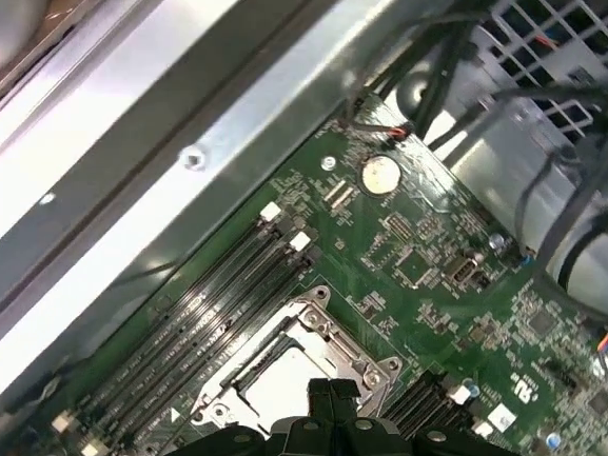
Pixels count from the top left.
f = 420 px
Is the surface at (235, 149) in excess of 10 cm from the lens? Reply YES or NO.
NO
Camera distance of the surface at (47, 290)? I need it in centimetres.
7.4
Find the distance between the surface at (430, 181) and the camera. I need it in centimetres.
23.0
